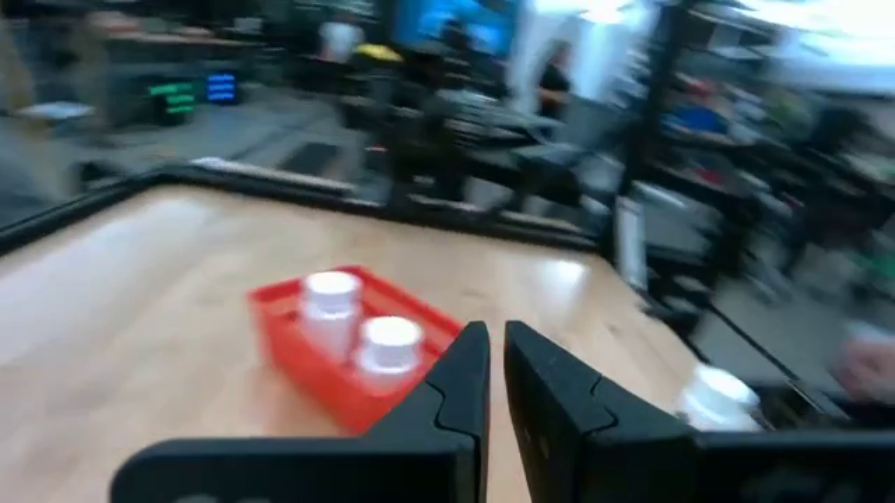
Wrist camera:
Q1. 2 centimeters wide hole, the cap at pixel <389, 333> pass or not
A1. no

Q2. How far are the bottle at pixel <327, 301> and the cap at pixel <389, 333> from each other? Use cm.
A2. 6.4

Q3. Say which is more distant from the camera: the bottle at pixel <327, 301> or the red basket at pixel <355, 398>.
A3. bottle

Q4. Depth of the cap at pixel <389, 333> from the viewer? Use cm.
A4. 31.4

